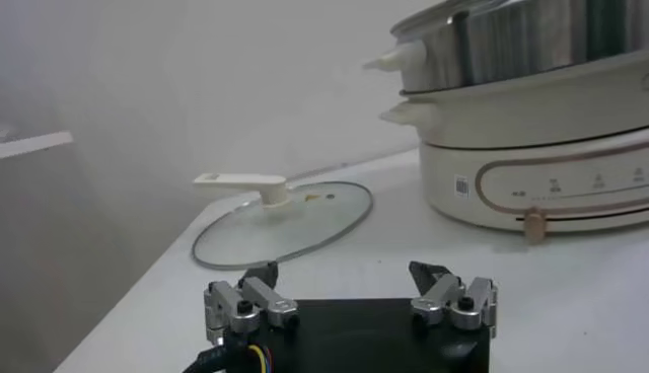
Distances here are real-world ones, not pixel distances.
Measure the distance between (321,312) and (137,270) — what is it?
0.832 m

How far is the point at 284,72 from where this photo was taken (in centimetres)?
68.8

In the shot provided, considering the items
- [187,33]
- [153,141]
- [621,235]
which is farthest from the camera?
[153,141]

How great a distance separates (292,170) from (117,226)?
1.461ft

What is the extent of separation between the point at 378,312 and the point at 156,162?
2.376 ft

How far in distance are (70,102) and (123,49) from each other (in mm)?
168

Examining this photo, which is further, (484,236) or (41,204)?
(41,204)

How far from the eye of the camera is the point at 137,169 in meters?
0.748

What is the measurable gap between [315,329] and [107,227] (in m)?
0.828

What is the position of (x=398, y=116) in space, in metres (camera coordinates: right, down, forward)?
(0.074, -0.077, 0.350)

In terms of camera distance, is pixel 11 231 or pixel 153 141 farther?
pixel 11 231

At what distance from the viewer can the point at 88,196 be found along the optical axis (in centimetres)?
76.5

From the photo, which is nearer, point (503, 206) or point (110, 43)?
point (503, 206)

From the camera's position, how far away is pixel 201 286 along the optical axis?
393mm

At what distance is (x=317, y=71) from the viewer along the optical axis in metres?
0.688

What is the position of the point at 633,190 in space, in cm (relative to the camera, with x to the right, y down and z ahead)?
(23.7, 0.0, 25.6)

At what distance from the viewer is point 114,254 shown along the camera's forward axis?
2.672 ft

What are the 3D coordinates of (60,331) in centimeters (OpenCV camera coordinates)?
(-71.6, 38.1, 88.3)

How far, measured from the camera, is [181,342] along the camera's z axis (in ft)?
0.995

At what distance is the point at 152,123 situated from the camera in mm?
716

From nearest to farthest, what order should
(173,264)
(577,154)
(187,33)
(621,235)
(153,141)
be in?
(577,154) → (621,235) → (173,264) → (187,33) → (153,141)

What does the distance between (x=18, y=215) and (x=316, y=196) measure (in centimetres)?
74.0

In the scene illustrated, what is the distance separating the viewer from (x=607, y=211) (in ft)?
0.863
